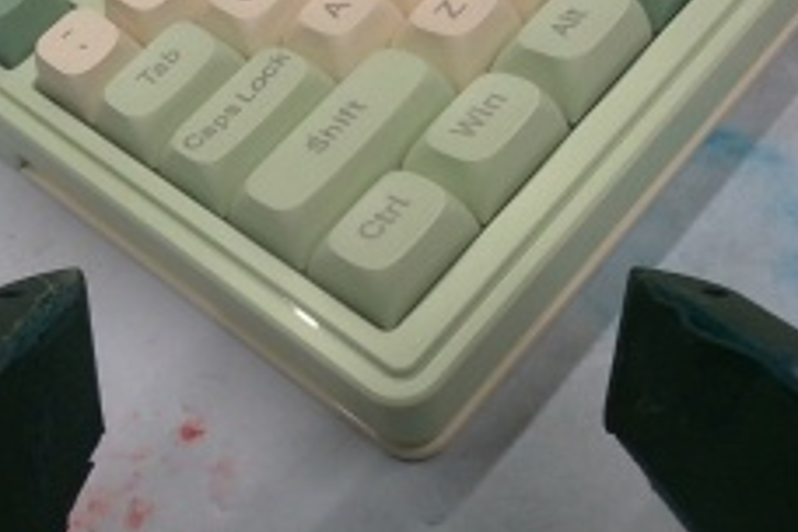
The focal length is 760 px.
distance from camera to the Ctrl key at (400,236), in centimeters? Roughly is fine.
Approximately 11 cm.
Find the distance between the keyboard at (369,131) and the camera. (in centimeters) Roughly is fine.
Approximately 12 cm.
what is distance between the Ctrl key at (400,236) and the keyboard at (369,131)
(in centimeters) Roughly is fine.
Approximately 2 cm.
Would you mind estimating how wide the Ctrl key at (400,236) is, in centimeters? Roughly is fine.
Approximately 2 cm.
